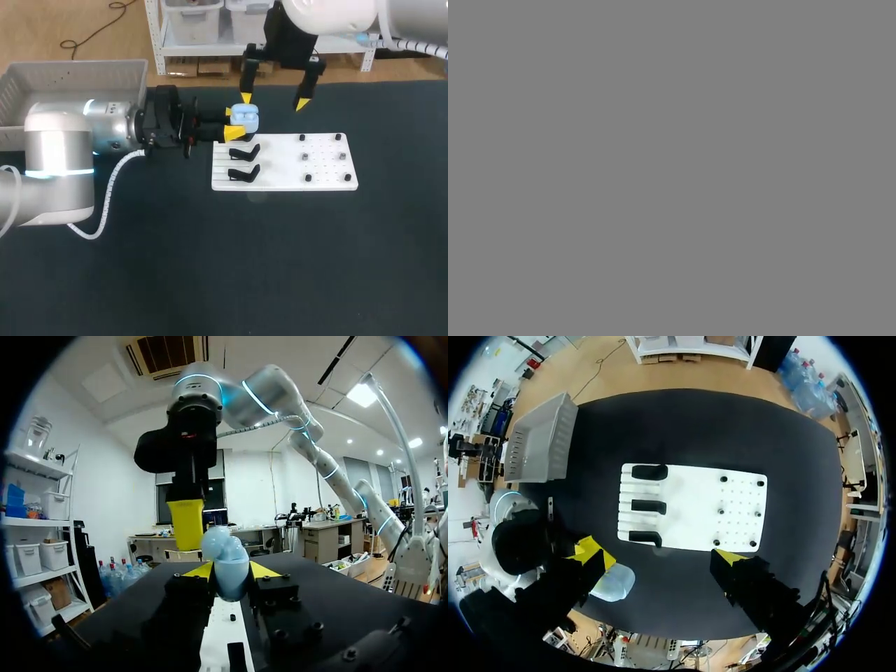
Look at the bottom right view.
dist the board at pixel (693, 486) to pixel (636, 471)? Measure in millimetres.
Around 107 mm.
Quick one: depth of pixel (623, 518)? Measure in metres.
Around 0.289 m.
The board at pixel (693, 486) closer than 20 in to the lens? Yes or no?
Yes.
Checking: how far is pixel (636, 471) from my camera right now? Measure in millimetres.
Around 256 mm.
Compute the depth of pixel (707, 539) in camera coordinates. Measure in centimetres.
Around 26.5 cm.
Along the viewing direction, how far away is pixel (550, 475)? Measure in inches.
Around 10.2 in.
